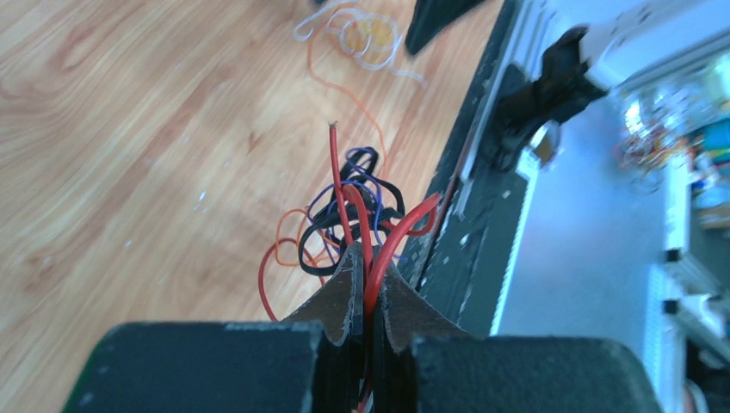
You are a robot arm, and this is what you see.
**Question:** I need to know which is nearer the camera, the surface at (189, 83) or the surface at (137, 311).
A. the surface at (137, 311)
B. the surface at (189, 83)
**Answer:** A

